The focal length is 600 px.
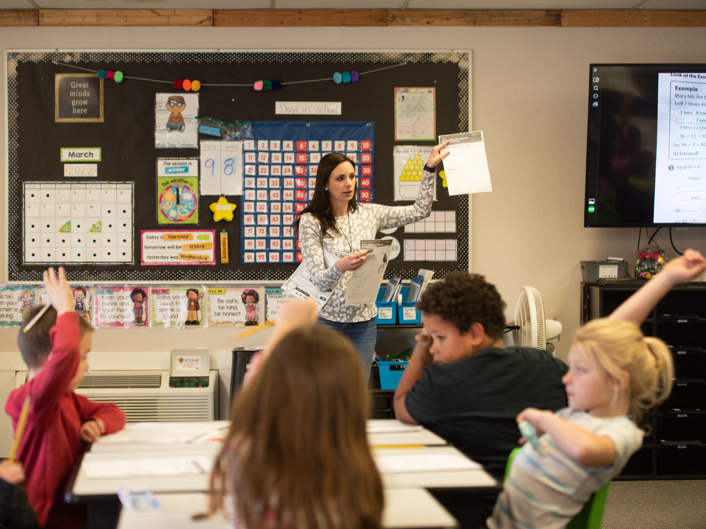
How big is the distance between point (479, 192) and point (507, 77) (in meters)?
0.89

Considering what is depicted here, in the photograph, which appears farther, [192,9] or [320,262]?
[192,9]

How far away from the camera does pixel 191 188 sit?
351 cm

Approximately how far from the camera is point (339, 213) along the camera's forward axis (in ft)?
9.42

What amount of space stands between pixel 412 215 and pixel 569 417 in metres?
1.63

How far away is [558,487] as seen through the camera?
1.29 metres

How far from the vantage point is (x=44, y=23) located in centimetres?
345

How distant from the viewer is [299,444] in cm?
91

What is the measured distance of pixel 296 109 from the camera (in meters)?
3.54

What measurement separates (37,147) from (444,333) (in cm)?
291

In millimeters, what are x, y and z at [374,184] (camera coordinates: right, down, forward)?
(126, -474, 3583)

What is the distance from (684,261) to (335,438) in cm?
102

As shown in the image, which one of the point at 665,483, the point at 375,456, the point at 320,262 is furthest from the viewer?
the point at 665,483

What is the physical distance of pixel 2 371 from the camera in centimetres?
344

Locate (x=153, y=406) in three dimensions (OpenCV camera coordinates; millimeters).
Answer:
(-1126, 800, 3364)

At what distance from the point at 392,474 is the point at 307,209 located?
176cm

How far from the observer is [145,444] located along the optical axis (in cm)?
150

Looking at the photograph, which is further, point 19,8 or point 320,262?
point 19,8

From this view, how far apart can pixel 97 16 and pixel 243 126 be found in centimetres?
105

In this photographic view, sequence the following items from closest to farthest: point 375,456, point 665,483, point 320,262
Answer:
point 375,456
point 320,262
point 665,483

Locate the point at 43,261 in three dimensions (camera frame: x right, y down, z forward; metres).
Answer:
(-1.81, -0.02, 3.47)

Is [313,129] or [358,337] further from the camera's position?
[313,129]

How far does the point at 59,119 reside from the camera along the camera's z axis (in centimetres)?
346
